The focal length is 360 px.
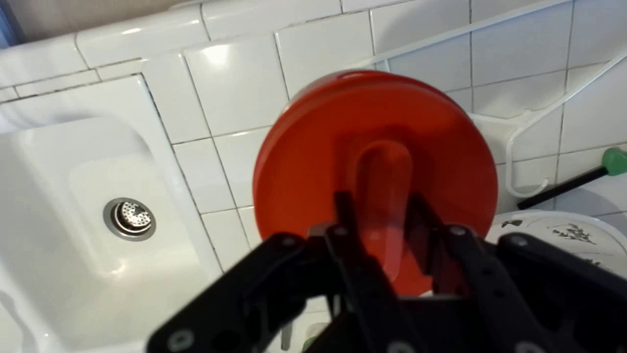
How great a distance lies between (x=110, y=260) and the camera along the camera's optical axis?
2.716ft

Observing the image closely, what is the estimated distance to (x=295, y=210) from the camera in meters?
0.162

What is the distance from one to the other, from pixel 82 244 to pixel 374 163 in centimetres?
86.0

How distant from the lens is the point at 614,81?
1.416 ft

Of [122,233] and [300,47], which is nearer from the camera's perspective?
[300,47]

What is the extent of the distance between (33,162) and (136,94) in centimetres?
42.8

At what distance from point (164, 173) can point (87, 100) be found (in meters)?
0.129

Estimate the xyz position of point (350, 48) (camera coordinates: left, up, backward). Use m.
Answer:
(-0.043, 0.150, -0.418)

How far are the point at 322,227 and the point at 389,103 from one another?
5.7 centimetres

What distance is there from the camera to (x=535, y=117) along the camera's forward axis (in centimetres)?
45.2

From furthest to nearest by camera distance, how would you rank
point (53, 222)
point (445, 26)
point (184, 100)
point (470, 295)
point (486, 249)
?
point (53, 222), point (184, 100), point (445, 26), point (486, 249), point (470, 295)

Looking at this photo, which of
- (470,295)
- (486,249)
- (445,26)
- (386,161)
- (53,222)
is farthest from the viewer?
(53,222)

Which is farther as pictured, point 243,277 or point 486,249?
point 486,249

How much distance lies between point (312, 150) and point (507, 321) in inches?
3.76

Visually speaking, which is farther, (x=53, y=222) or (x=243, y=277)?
(x=53, y=222)

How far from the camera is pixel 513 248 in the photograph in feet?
0.381

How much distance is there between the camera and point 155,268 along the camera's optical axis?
0.832 m

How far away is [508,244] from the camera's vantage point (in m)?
0.119

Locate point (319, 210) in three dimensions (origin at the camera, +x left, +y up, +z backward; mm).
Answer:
(-2, -15, -163)

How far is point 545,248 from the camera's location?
0.117 meters

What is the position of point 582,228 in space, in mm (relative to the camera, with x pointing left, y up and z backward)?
(-348, -67, -467)

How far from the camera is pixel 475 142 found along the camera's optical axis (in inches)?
6.06

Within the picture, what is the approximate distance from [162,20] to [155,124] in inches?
5.06
